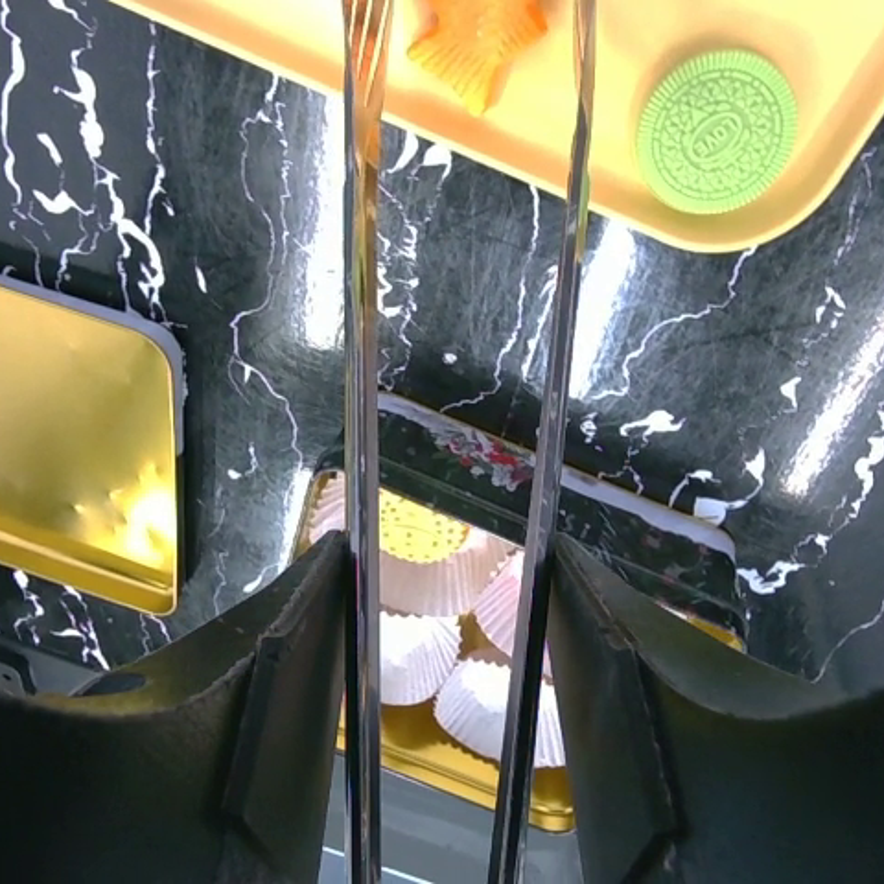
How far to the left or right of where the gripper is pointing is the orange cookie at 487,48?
0.01 m right
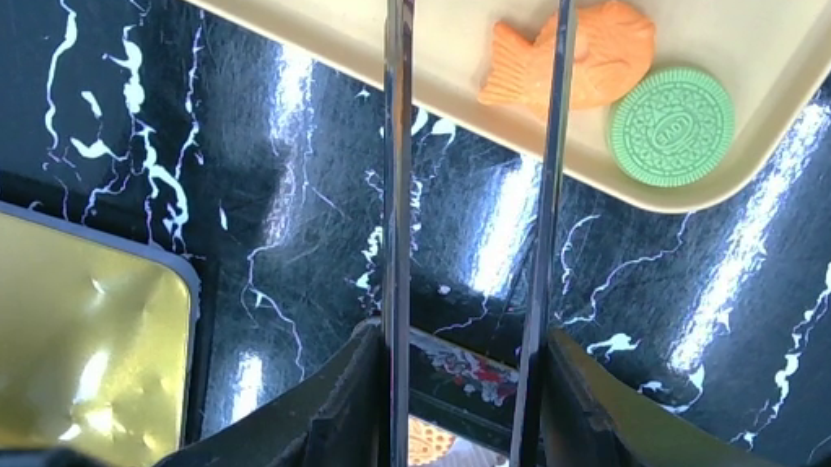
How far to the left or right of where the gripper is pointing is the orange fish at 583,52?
0.04 m right
